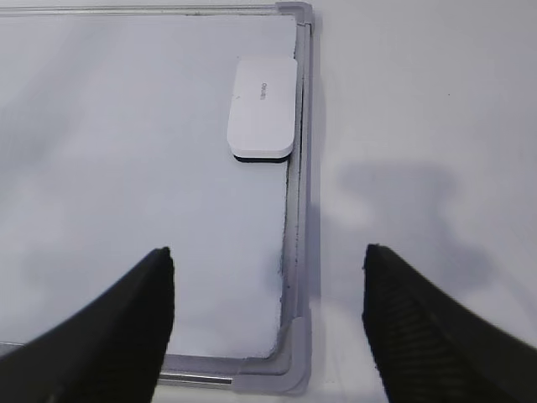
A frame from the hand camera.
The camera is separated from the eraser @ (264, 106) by 38.8 cm.
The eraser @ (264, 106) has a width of 6.2 cm.
